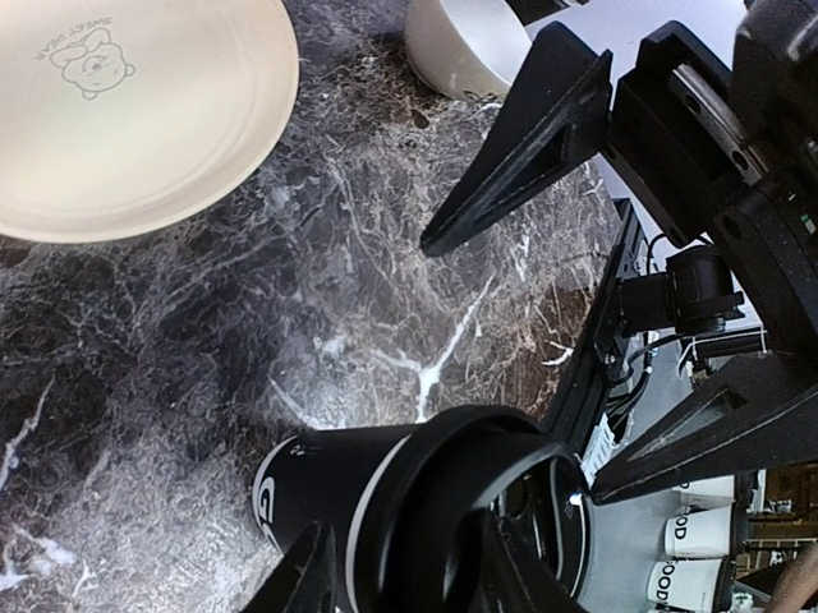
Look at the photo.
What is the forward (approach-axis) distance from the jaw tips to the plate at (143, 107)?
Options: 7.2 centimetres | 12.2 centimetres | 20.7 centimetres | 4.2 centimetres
12.2 centimetres
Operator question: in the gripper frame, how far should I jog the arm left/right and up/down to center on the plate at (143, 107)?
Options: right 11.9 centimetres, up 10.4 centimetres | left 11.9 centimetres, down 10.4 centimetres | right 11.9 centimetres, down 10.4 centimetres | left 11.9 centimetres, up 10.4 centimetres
left 11.9 centimetres, up 10.4 centimetres
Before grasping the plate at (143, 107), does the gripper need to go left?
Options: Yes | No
Yes
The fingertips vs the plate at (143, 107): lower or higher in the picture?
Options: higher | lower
lower
